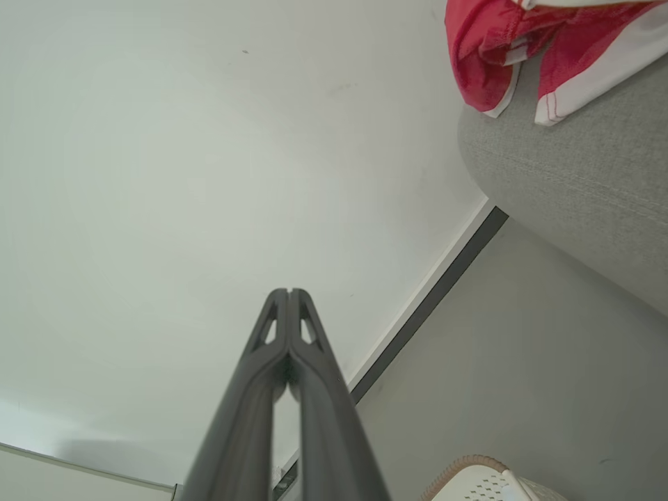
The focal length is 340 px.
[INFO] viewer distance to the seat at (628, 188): 211 mm.
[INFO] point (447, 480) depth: 434 mm.
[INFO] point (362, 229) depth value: 704 mm.
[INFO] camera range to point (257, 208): 653 mm.
